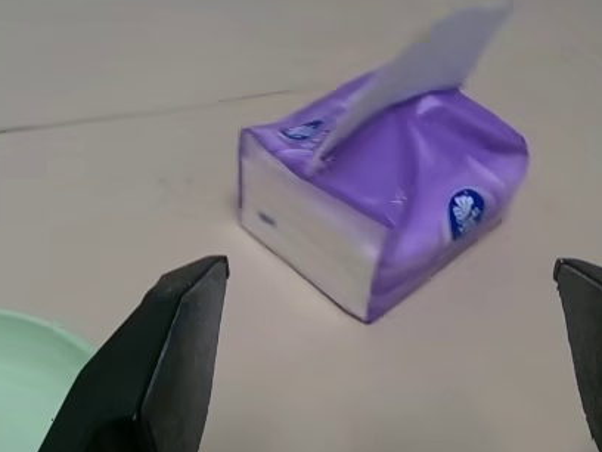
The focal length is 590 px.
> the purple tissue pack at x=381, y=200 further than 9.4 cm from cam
yes
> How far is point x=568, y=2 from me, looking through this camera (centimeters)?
59.8
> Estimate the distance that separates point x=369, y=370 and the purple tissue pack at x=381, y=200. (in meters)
0.070
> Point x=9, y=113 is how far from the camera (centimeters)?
37.9
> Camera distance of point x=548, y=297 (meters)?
0.274
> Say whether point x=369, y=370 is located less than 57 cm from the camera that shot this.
yes
